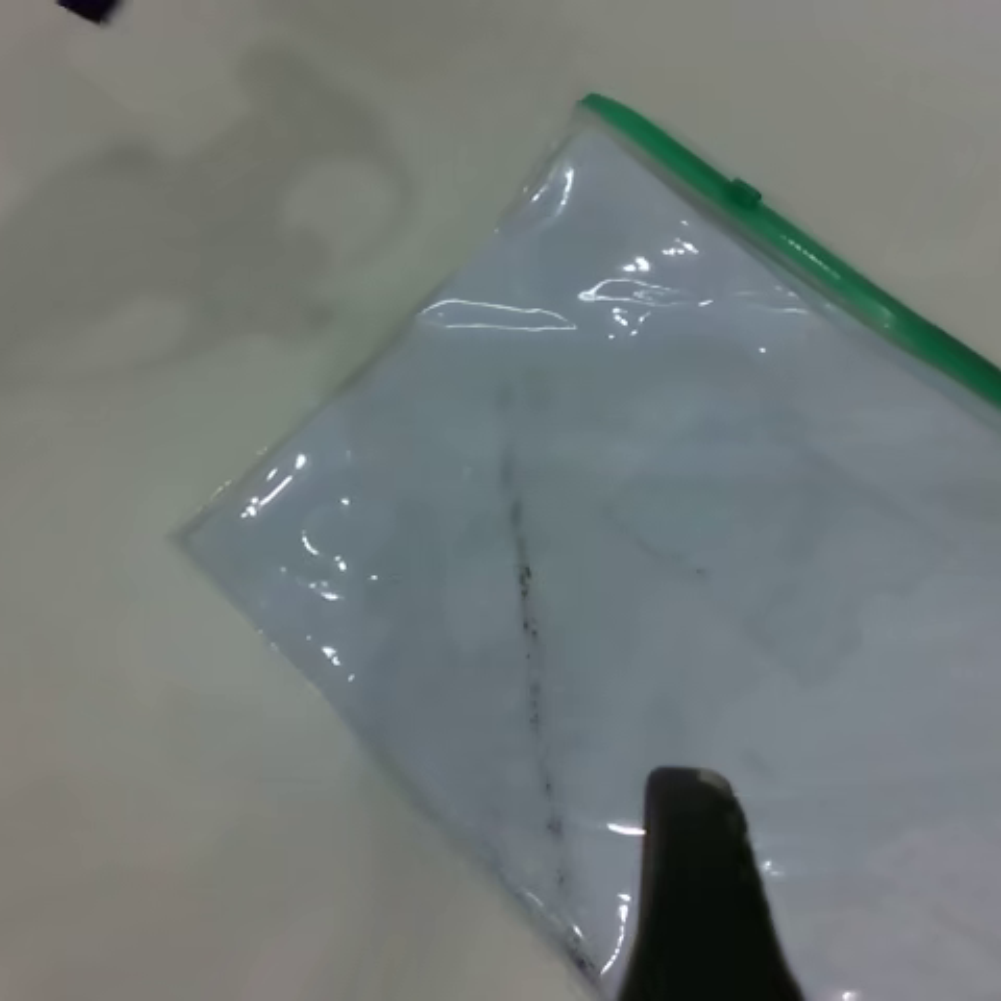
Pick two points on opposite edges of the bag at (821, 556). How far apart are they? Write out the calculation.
Physical span ≈ 22.5 cm
Opposite edges: (509, 890), (997, 369)
Span in the image = √((997 − 509)² + (890 − 369)²) = 714 px
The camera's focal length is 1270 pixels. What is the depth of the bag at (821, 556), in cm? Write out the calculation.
Distance from the camera = focal length × physical span / span in the image = 1270 × 22.5 / 714 = 40.0 cm
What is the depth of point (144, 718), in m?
0.434
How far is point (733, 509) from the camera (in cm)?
41.1
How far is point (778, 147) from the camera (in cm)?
47.0
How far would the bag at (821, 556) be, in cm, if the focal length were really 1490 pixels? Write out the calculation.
Distance from the camera = focal length × physical span / span in the image = 1490 × 22.5 / 714 = 47.0 cm
